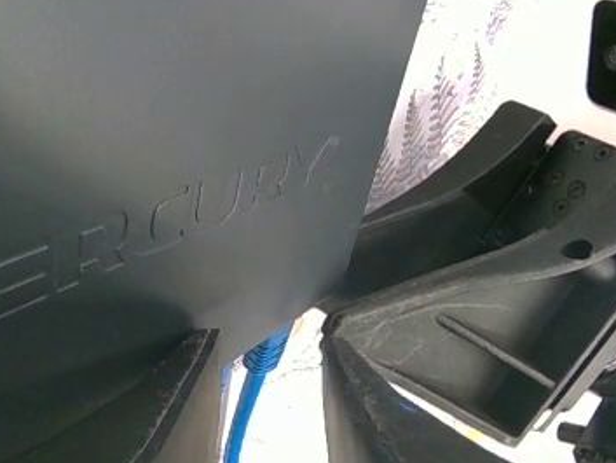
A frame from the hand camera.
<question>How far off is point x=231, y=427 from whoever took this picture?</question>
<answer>Looks like 238 millimeters.</answer>
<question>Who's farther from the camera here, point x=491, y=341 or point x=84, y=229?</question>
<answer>Farther: point x=491, y=341</answer>
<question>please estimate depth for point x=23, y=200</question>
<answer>Roughly 90 millimeters from the viewpoint.</answer>
